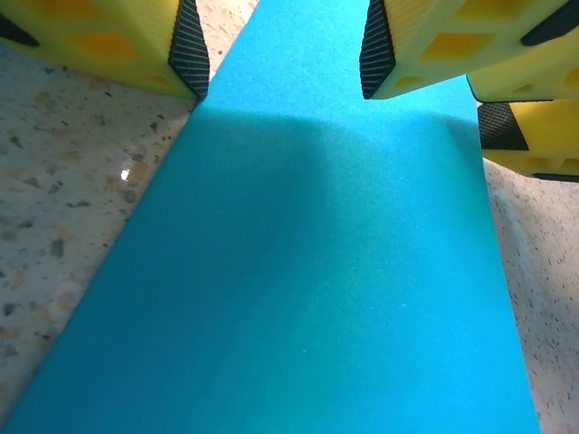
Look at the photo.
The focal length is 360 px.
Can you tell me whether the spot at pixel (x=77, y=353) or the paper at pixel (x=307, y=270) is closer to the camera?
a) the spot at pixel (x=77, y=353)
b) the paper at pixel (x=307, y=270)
a) the spot at pixel (x=77, y=353)
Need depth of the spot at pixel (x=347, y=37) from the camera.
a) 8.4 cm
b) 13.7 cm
b) 13.7 cm
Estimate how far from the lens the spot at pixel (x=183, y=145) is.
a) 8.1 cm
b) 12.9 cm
a) 8.1 cm
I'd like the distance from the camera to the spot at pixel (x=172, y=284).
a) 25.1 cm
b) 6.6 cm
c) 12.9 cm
b) 6.6 cm
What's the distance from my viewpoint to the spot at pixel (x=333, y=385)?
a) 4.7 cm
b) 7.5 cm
b) 7.5 cm
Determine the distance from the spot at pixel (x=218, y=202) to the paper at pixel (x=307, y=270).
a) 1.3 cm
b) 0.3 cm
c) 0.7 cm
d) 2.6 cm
d) 2.6 cm
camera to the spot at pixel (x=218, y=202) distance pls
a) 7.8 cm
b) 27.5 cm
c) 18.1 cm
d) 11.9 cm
a) 7.8 cm
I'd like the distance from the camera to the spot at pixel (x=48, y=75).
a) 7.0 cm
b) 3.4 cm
a) 7.0 cm
